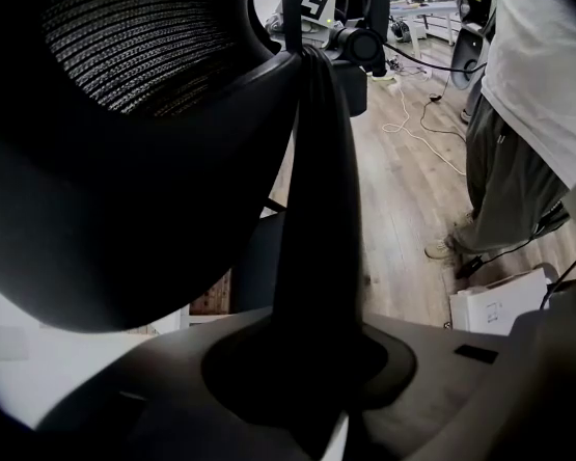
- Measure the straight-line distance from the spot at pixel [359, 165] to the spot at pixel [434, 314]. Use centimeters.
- 120.1 cm
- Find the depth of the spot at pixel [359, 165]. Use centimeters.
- 117.1 cm
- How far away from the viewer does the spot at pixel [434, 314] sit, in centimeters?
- 58.8 cm
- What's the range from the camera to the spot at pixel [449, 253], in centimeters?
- 62.4 cm
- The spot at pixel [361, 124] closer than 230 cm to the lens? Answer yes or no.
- yes
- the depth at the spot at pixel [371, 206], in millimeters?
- 1017 mm
